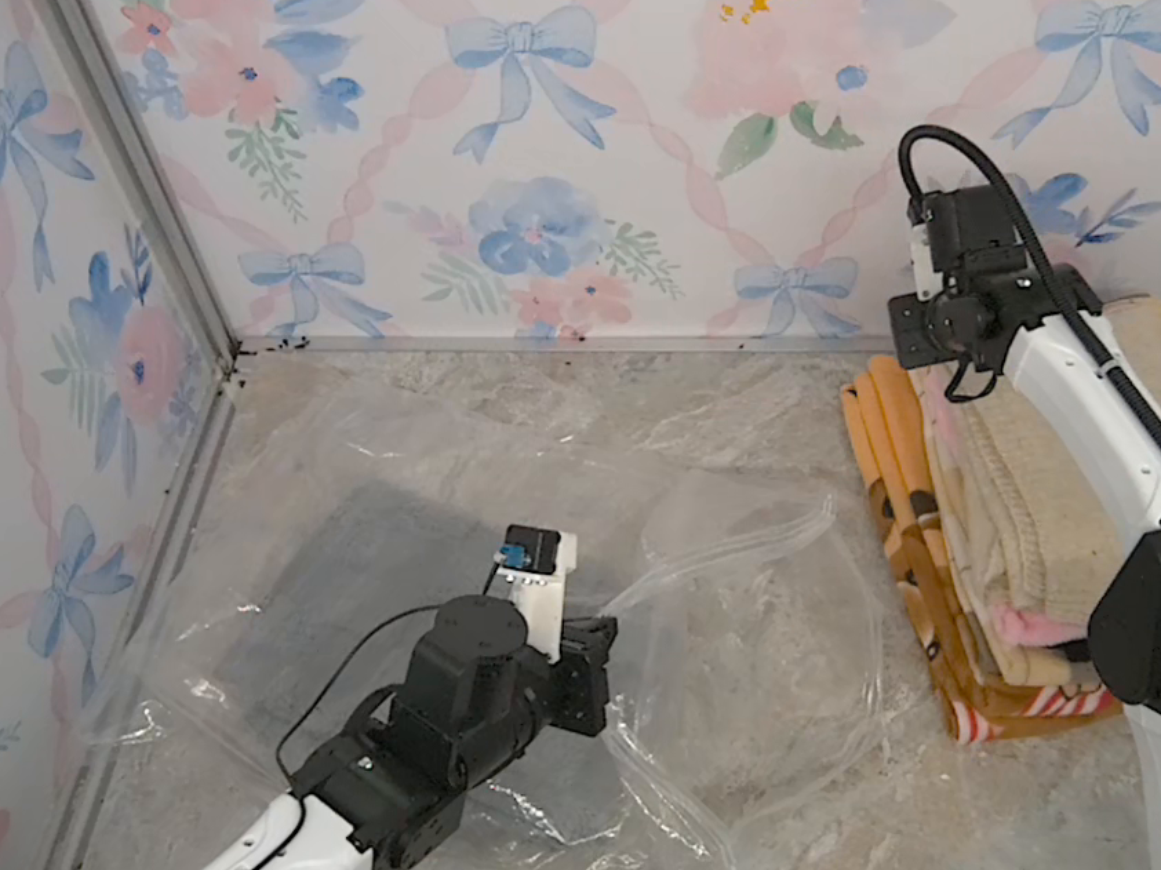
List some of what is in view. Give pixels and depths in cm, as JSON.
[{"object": "grey fleece blanket", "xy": [342, 565], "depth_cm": 98.9}, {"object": "clear plastic vacuum bag", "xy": [752, 636], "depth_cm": 99.5}]
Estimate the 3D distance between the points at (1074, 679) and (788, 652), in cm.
25.5
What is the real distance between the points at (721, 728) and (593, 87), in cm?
63.1
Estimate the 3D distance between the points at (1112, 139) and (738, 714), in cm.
69.9
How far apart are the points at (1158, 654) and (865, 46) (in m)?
0.64
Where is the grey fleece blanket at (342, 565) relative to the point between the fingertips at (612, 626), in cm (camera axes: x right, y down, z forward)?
-26.7, -2.8, 17.7
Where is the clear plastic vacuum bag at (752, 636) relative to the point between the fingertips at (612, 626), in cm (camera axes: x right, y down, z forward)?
12.7, 4.0, 18.2
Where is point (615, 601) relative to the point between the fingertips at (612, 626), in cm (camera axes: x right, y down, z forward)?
0.3, -2.2, -1.7
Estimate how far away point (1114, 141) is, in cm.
106.4
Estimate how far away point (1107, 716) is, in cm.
91.9
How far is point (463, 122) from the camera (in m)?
1.05
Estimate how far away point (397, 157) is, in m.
1.08
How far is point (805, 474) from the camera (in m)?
1.12
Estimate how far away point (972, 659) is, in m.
0.93
